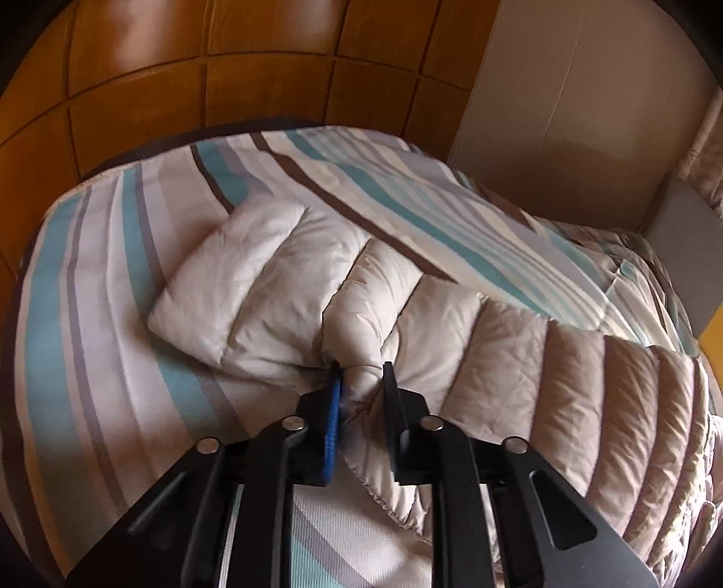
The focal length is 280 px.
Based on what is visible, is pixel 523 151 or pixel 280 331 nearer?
pixel 280 331

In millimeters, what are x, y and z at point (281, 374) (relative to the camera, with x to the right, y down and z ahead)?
(-38, 33, 124)

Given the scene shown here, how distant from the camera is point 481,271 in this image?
0.207m

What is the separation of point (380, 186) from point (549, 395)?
0.794ft

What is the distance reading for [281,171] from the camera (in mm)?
266

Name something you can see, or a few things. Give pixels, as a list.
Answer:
- wooden panelled wardrobe [204, 82]
- striped bedspread [91, 317]

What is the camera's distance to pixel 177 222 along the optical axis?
190 mm

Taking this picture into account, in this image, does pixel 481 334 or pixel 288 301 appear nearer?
pixel 288 301

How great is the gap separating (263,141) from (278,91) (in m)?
0.488

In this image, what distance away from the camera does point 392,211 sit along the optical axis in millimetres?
241

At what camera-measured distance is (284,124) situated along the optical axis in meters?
0.436

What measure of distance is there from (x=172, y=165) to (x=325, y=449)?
347mm

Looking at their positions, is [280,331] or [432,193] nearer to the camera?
[280,331]

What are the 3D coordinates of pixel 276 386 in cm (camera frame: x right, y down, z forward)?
(-4.1, 4.0, 12.5)

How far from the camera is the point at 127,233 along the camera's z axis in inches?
6.73

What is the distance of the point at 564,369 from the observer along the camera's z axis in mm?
127

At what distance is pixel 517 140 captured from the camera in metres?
0.968

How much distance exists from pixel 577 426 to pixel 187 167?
413 millimetres
